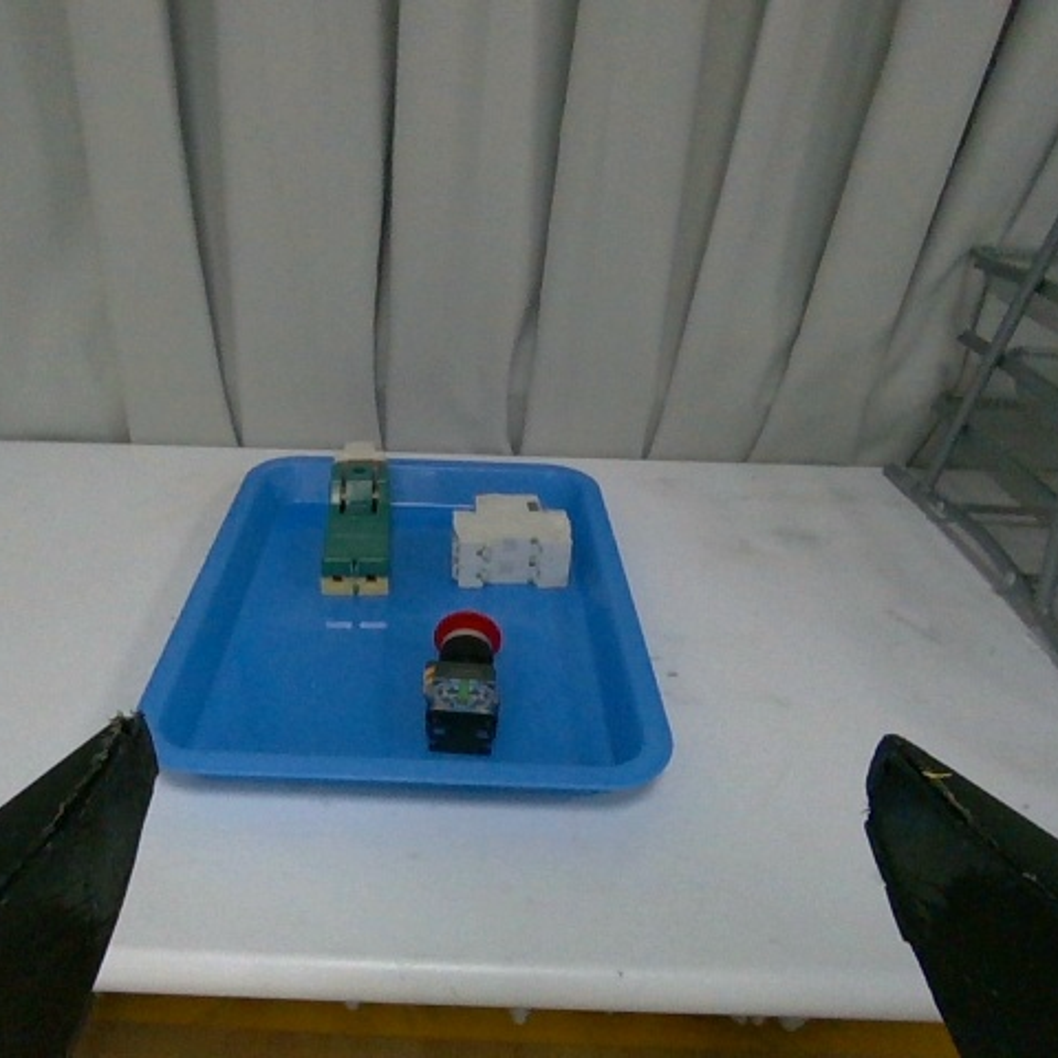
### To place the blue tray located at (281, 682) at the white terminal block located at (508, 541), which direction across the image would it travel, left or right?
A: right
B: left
A

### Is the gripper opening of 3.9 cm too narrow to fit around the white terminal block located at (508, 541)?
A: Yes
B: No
A

